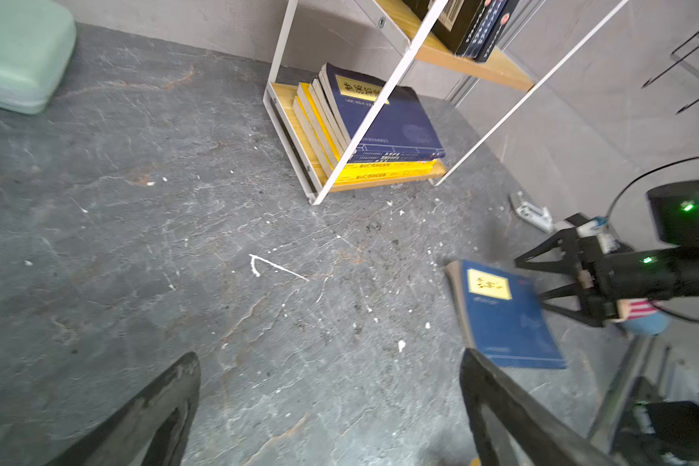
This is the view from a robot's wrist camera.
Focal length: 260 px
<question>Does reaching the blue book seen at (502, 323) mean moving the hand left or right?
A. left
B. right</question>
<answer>B.</answer>
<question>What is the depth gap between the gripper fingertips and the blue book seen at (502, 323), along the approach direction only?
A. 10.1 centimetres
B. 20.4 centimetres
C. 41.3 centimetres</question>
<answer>B.</answer>
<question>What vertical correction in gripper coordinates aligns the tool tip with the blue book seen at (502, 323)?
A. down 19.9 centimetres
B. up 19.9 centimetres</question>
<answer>A.</answer>
